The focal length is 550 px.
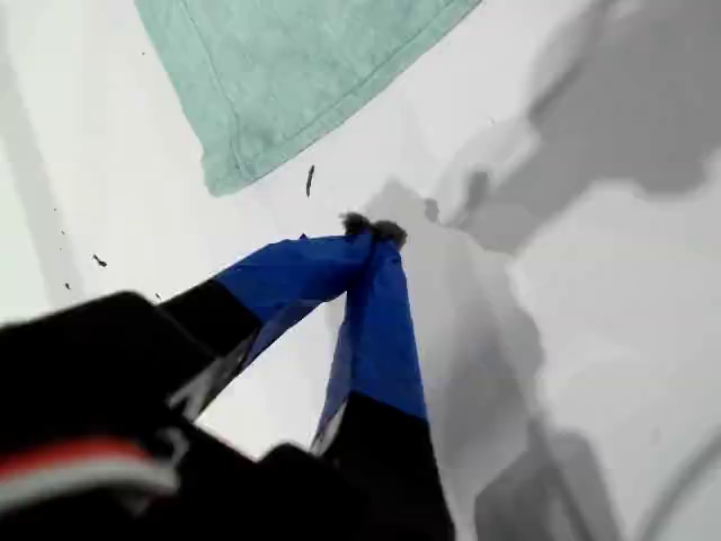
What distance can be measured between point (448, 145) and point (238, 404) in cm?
14.5

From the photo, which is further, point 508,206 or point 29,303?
point 29,303

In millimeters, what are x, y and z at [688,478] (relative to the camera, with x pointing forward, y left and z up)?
(151, -90, -56)

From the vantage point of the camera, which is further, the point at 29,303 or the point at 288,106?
the point at 29,303

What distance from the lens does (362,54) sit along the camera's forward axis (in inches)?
7.17

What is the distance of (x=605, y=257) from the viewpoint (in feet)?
0.500

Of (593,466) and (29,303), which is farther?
(29,303)

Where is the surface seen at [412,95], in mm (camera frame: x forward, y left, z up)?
(175, -18, 56)

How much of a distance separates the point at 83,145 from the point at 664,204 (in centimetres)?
25.7

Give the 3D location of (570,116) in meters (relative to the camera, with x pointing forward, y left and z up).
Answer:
(0.151, -0.058, 0.042)

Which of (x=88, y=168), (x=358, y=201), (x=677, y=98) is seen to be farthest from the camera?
(x=88, y=168)

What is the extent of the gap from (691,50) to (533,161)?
4.4 cm

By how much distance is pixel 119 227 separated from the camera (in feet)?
0.891

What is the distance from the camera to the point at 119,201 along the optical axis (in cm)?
26.8

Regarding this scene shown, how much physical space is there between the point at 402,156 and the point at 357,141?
0.018 metres

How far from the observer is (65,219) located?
29.6 centimetres

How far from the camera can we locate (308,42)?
0.633 ft

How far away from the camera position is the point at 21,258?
0.326m

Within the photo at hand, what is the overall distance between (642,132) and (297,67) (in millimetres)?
115

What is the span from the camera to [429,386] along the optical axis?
7.47 inches

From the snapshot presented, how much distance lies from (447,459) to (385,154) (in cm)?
10.6

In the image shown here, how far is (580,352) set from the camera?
161mm

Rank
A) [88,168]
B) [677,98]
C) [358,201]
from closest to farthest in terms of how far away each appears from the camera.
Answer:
[677,98], [358,201], [88,168]
